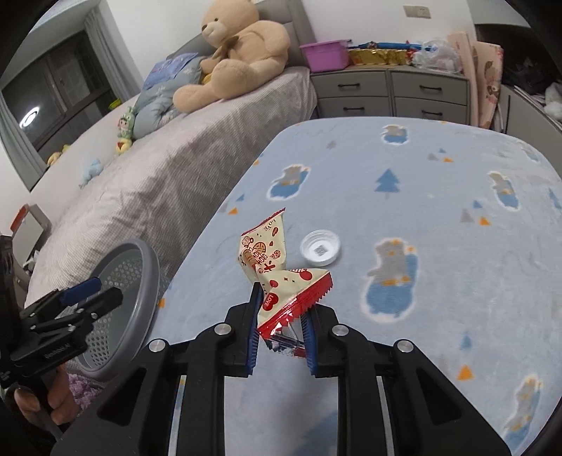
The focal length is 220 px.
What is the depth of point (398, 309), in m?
0.158
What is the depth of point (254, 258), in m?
0.141
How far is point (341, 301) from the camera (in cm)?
18.2
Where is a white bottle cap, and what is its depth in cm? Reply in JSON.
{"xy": [320, 247], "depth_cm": 22.6}
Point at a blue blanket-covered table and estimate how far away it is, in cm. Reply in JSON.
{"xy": [439, 218], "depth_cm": 19.8}
